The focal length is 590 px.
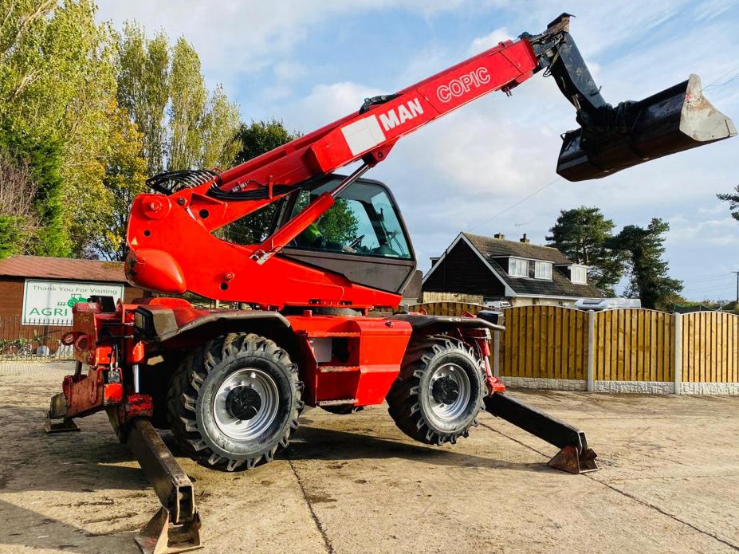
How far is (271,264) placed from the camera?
5716 millimetres

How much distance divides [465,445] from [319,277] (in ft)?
8.98

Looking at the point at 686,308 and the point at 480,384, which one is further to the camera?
the point at 686,308

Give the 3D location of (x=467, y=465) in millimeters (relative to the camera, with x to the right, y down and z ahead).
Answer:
(999, 1919, 6004)

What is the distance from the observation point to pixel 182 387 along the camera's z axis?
186 inches

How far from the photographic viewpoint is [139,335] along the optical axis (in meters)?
4.81

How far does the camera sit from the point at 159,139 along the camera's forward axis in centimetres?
3232

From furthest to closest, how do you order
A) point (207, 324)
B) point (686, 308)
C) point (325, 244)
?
point (686, 308)
point (325, 244)
point (207, 324)

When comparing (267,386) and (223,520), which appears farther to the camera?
(267,386)

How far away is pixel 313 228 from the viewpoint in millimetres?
6085

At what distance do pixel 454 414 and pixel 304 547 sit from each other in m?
2.92

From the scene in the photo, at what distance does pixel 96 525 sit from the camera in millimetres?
4064

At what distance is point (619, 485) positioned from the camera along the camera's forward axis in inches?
212

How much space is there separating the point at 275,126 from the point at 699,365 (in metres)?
26.6

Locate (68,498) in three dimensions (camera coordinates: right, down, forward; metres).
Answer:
(-2.36, 1.74, 4.61)

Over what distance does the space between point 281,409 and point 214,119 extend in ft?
99.1

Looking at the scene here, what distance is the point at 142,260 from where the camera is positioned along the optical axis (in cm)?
513

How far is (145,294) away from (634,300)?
41.0 m

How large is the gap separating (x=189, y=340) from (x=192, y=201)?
132 centimetres

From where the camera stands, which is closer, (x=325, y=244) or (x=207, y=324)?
(x=207, y=324)

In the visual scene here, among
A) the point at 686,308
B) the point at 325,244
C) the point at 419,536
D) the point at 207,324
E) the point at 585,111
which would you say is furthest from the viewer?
the point at 686,308

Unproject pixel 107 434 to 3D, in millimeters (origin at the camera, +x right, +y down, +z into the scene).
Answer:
(-3132, 1875, 7013)

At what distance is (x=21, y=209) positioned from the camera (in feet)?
74.2
